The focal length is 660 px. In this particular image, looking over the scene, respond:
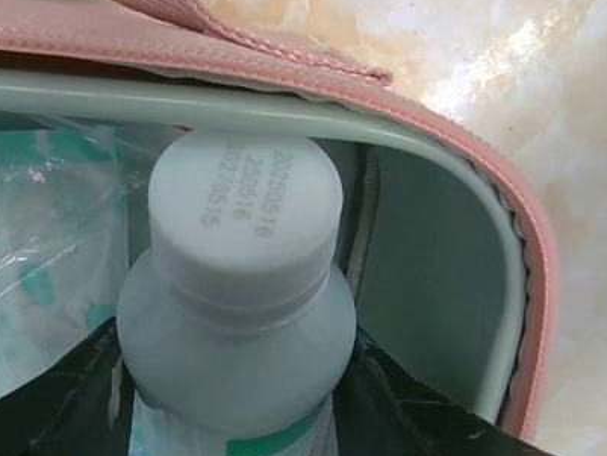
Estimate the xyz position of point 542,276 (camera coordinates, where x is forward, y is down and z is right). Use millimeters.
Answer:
(108, 8, 37)

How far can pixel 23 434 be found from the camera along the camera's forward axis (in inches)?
3.13

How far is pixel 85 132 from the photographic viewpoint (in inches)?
5.87

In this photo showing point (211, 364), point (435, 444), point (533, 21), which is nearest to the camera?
point (435, 444)

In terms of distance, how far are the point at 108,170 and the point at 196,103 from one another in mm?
74

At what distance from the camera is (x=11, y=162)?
0.481 feet

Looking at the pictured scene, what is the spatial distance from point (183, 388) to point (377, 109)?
2.26 inches

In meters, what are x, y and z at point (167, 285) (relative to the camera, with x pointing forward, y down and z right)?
(0.102, 0.009, -0.022)

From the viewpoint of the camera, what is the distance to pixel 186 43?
0.087m

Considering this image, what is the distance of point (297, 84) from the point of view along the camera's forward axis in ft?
0.291

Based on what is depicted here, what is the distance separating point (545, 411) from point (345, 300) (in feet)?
0.467

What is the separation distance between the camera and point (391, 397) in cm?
9.9

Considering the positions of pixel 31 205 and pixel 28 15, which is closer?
pixel 28 15

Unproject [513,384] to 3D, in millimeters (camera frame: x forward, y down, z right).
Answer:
(118, 27, 36)

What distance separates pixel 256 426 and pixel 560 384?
0.489 feet

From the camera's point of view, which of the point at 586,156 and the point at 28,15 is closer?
the point at 28,15

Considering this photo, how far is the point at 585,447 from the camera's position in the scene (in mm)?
243

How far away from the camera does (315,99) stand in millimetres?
92

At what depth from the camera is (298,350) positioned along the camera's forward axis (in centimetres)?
11.1

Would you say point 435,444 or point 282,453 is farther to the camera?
point 282,453

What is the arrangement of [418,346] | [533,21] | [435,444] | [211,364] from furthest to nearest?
1. [533,21]
2. [418,346]
3. [211,364]
4. [435,444]

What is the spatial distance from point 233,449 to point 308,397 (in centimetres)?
1.9

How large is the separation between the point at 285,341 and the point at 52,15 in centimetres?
6.2
